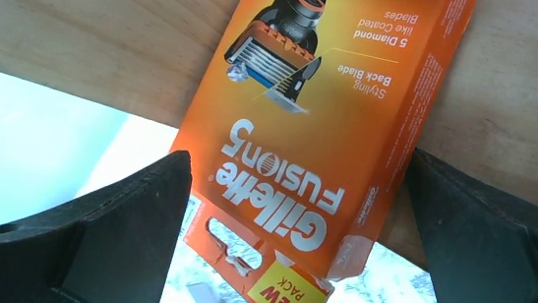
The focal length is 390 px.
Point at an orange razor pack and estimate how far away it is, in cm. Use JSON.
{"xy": [353, 58], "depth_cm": 15.0}
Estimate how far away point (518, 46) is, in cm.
14.7
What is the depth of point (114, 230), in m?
0.09
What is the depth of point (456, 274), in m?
0.10
